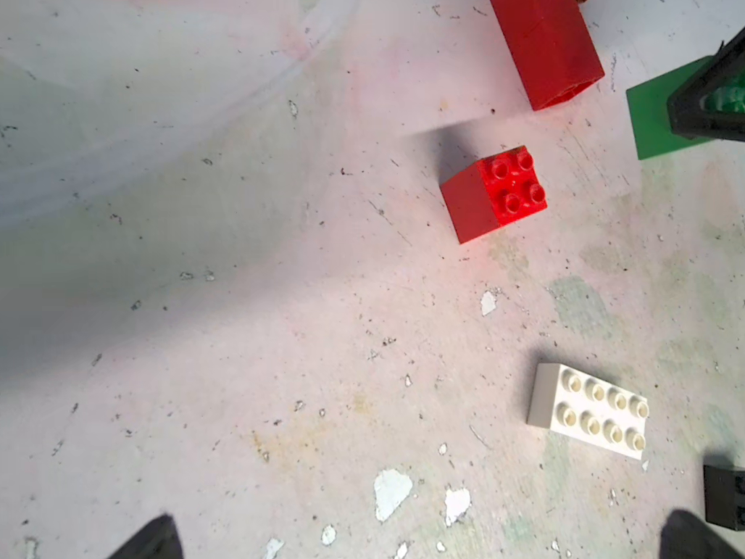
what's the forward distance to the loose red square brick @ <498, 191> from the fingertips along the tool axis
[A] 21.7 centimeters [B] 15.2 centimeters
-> B
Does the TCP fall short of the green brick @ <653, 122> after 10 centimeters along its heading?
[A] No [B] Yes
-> B
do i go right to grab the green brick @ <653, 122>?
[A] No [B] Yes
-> B
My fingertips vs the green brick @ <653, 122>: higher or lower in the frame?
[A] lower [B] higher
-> A
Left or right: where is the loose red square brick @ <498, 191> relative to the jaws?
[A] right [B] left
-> A
